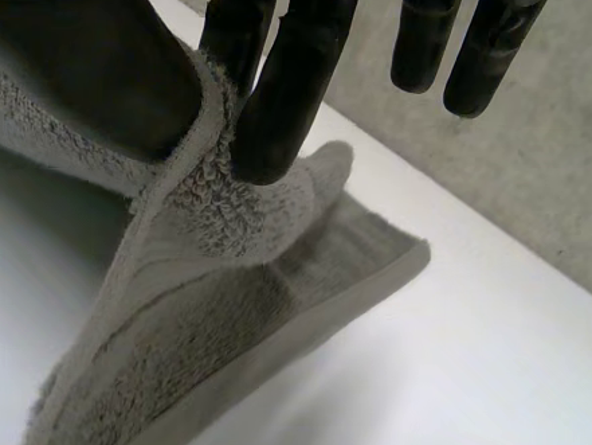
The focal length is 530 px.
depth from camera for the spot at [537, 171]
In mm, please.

634mm.

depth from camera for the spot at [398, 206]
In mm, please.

571mm.

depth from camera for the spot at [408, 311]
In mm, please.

428mm.

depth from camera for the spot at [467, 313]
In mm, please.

470mm.

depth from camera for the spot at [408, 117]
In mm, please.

695mm.

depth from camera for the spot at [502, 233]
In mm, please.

647mm.

